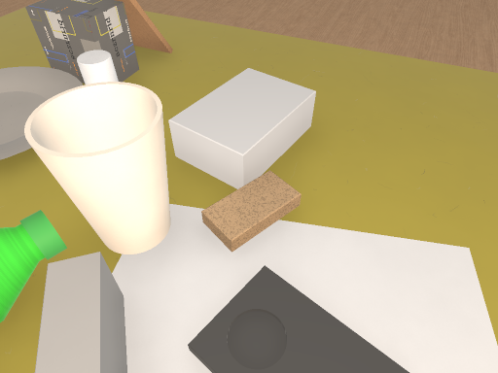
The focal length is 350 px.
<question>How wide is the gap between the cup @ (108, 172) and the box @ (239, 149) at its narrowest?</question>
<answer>4.6 cm.</answer>
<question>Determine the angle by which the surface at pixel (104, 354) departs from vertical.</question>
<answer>1°.</answer>
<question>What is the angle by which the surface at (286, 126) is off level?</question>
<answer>90°.</answer>
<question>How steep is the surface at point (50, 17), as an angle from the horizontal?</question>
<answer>90°.</answer>
